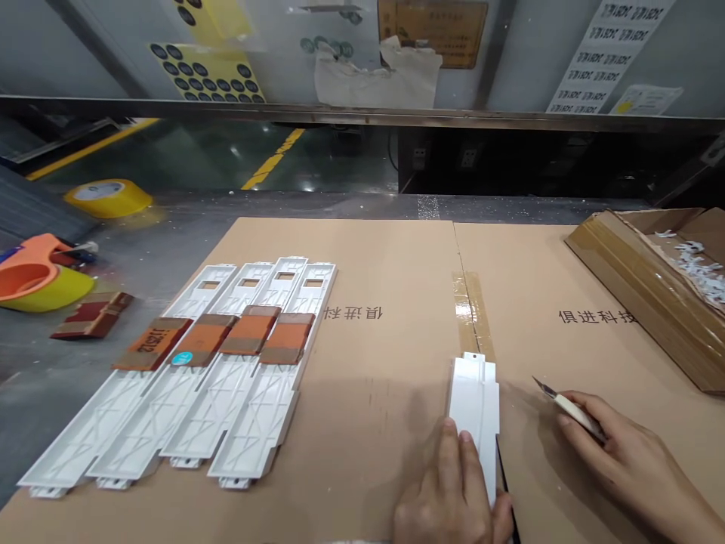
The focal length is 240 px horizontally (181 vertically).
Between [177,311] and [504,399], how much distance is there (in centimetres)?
46.9

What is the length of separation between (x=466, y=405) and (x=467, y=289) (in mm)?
199

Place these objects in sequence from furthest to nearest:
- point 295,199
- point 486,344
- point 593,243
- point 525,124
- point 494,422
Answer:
point 295,199
point 525,124
point 593,243
point 486,344
point 494,422

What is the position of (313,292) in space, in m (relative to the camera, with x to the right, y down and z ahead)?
(-0.070, 0.044, 0.395)

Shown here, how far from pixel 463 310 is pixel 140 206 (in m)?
0.734

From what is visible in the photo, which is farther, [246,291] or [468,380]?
[246,291]

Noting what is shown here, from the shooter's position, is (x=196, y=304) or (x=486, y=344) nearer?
(x=486, y=344)

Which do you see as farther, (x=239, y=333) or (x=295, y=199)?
(x=295, y=199)

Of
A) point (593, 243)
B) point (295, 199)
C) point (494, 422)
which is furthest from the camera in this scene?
point (295, 199)

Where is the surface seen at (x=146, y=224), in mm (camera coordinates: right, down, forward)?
(-427, -128, 592)

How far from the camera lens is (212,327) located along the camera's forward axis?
1.167 ft

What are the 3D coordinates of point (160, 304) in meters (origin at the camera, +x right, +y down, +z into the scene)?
(-0.299, 0.068, 0.439)

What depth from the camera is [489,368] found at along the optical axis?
26.2 centimetres

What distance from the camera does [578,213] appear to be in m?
0.460

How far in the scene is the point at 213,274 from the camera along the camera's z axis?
454mm

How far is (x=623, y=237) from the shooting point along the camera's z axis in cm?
29.2

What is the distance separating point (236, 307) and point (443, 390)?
1.070ft

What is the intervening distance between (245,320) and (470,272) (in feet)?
1.128

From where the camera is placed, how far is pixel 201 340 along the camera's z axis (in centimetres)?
34.7

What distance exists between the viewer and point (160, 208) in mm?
625

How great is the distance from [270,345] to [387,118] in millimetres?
526

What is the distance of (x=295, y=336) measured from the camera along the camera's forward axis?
0.327 metres

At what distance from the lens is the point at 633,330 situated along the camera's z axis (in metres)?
0.275
